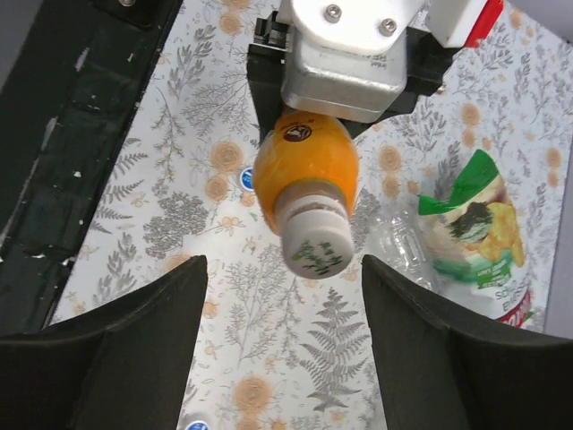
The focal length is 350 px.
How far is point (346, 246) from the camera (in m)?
0.14
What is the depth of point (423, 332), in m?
0.08
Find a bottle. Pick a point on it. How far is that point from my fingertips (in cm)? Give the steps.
Where the fingertips would meet: pixel (283, 264), depth ~ 14.9 cm
Bottle: pixel (305, 169), depth ~ 16.2 cm
Ahead = object depth - fingertip depth = 16.2 - 14.9 = 1.3 cm
Right of the fingertips ~ 1.0 cm
Down from the fingertips ~ -4.2 cm
Distance = sqrt(ahead**2 + right**2 + down**2) = sqrt(1.3**2 + 1.0**2 + (-4.2)**2) = 4.5 cm
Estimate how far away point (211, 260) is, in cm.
41.8
